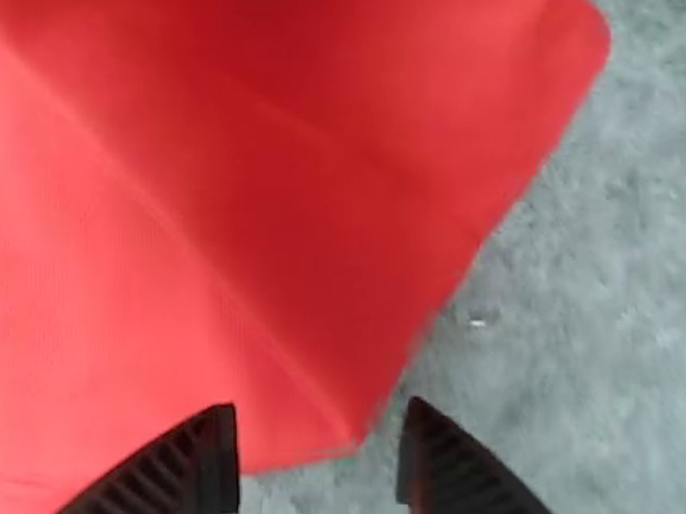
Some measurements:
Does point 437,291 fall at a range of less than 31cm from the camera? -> yes
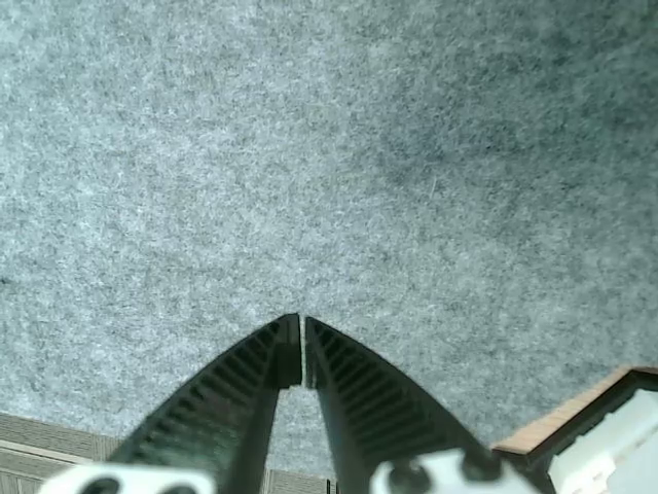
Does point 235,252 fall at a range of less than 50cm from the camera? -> yes
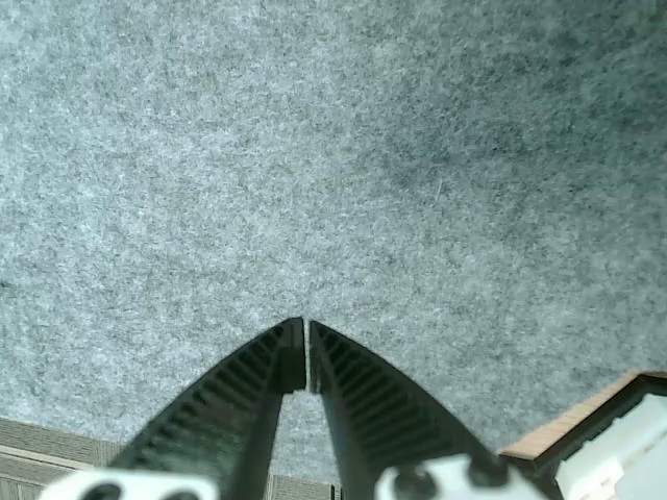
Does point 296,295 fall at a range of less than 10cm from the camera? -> no
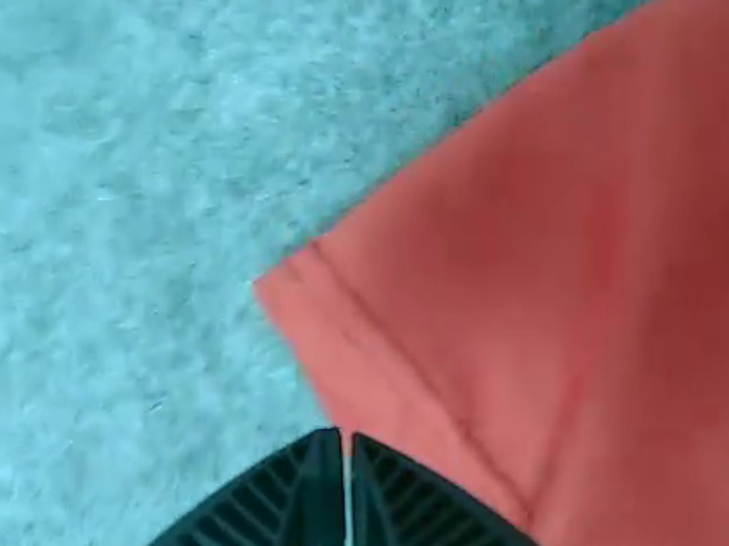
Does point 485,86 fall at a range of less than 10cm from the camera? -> no
